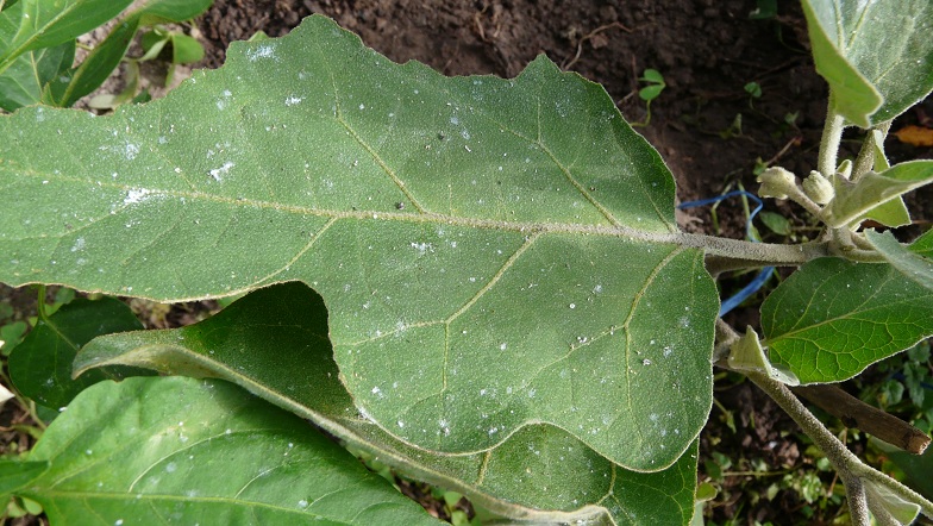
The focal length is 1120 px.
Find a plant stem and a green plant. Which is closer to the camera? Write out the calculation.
Plant stem: at (751, 252), depth ≈ 36.1 cm
Green plant: at (650, 92), depth ≈ 49.1 cm
Depths: 36.1 < 49.1
Closer to the camera: plant stem
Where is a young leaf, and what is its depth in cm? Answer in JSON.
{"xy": [844, 318], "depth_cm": 35.0}
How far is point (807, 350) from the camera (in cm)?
35.5
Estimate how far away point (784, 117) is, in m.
0.504
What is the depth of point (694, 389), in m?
0.332
